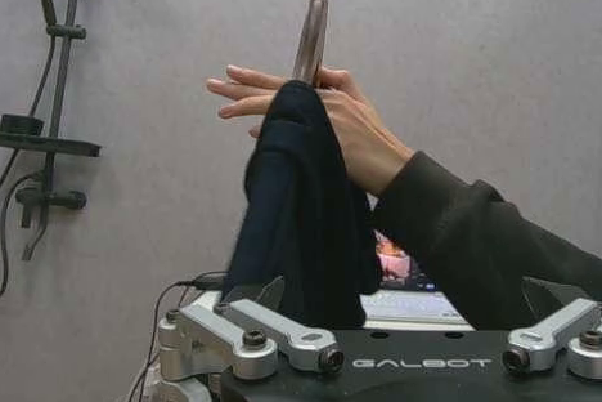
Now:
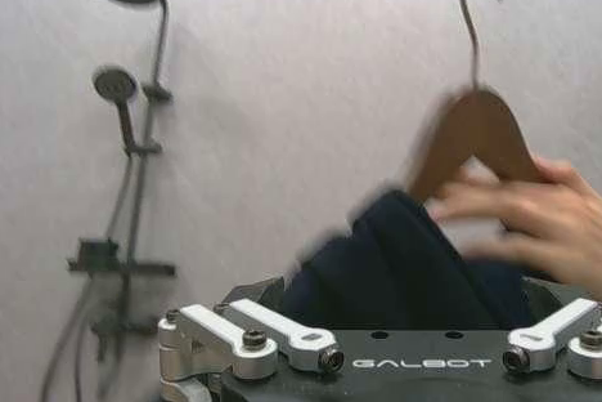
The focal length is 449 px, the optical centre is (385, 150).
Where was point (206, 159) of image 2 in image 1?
[131, 48]
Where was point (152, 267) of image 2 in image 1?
[76, 146]
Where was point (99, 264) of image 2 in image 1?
[23, 140]
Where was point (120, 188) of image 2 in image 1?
[42, 69]
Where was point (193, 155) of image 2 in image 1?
[118, 43]
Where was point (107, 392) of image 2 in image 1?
[32, 252]
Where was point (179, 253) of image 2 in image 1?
[103, 135]
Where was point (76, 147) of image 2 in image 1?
out of view
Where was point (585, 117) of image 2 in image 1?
[492, 44]
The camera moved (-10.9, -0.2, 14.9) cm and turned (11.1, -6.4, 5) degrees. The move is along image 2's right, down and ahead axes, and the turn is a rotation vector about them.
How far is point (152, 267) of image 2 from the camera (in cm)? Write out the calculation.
Same point in image 1: (76, 146)
Lens distortion: too large to triangulate
Depth by eye ≈ 119.7 cm
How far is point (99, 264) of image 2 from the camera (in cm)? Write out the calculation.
Same point in image 1: (23, 140)
Lens distortion: too large to triangulate
Depth by eye ≈ 119.0 cm
